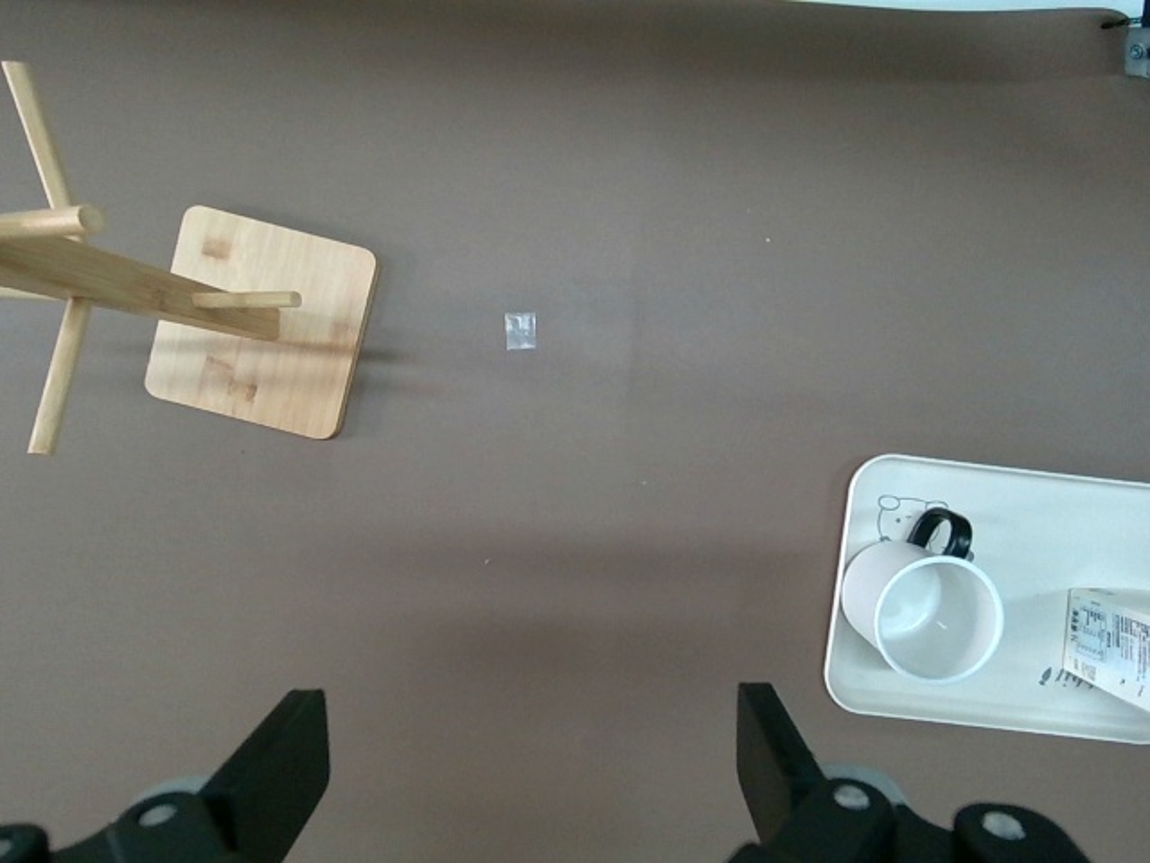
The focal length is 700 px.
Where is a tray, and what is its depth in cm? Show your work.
Position in the image: (1052, 531)
Opposite edges: (984, 725), (1012, 469)
Size in pixels = √((1012 - 984)² + (725 - 469)²) = 258 px
Physical size ≈ 21.9 cm
Distance = focal length · physical size / size in pixels = 700 · 21.9 / 258 = 59.4 cm
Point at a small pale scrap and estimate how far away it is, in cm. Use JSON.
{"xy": [516, 322], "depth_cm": 57.3}
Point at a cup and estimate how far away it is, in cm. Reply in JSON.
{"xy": [920, 603], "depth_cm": 58.2}
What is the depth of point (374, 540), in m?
0.58
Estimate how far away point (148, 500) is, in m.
0.58
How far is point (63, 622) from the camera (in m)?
0.58
